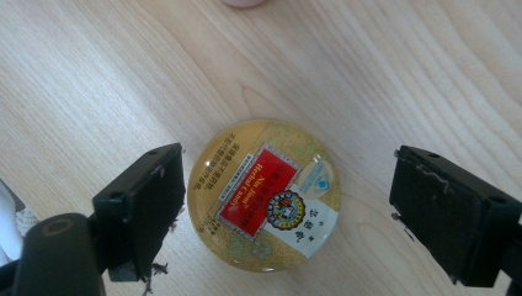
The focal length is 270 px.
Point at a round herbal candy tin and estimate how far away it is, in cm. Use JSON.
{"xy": [265, 189], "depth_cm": 12.0}
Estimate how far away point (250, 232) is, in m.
0.12
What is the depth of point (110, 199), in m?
0.06
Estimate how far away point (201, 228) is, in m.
0.12
